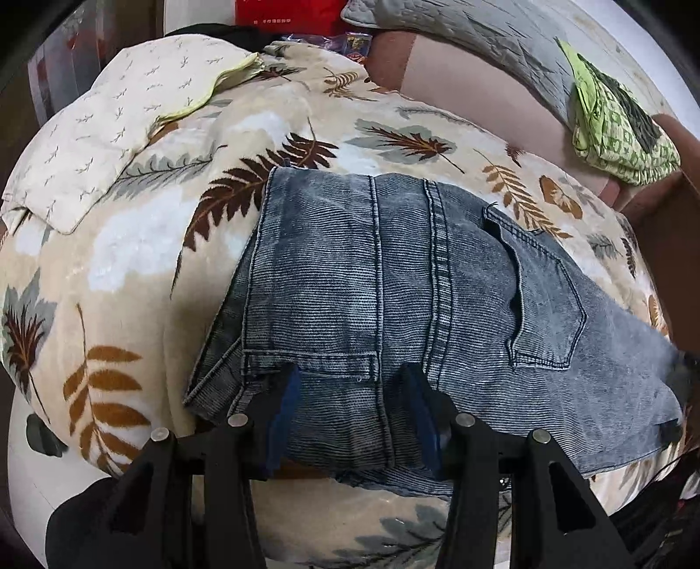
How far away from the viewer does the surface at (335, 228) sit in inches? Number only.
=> 5
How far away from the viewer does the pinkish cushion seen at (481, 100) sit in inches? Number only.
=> 16
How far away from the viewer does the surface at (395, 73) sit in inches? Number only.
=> 17
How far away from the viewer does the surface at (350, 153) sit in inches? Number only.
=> 10
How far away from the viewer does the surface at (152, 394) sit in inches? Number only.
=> 4
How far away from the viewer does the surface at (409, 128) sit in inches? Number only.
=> 12
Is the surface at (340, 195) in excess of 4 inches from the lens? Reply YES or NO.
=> YES
